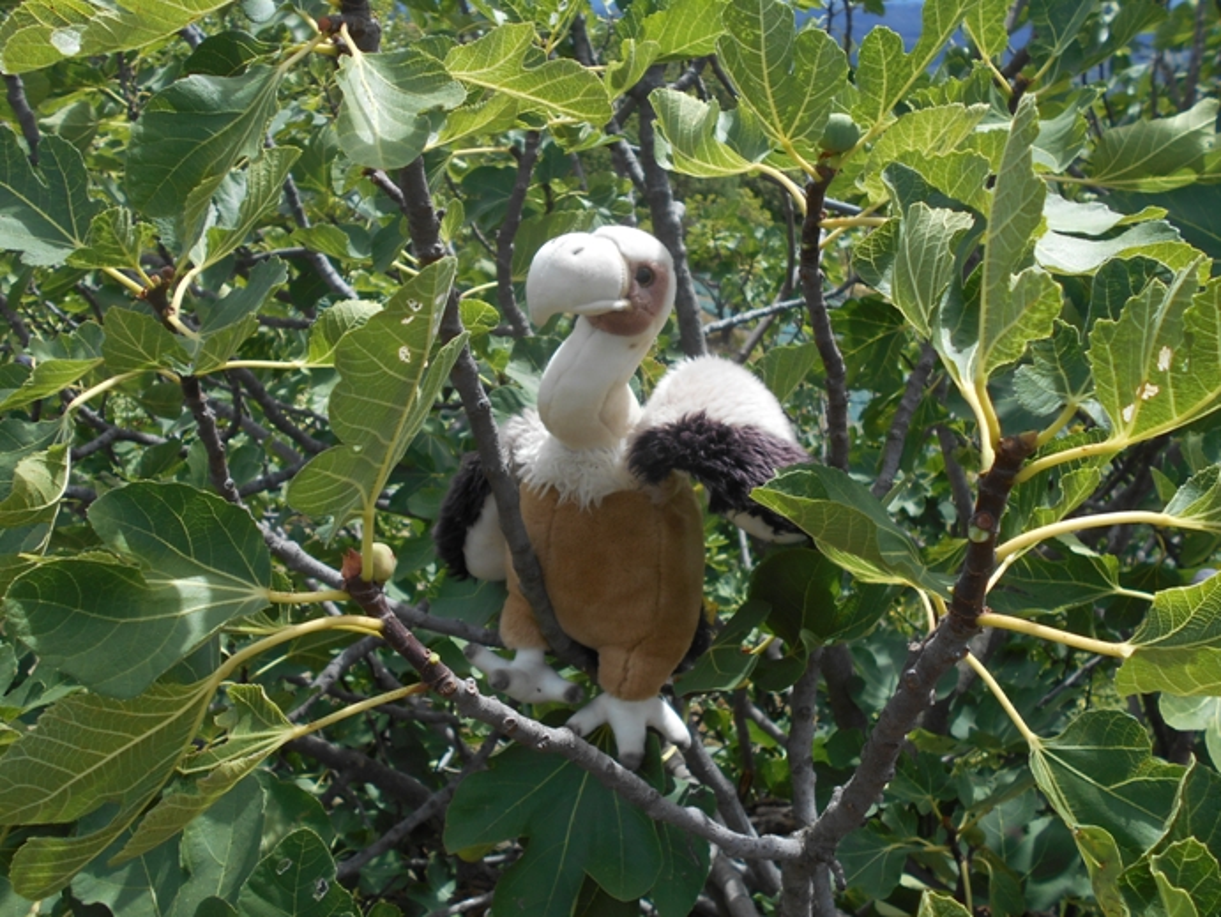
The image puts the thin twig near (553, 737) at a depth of 81.5 cm.
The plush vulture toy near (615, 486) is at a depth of 92.3 cm.
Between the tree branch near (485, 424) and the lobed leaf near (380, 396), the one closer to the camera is the lobed leaf.
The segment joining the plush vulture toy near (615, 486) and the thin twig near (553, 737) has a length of 17.6 cm.
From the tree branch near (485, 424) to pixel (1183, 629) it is 38.1 cm.
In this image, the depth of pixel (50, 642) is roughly 68.2 cm.
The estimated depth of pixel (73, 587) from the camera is 68.6 cm.
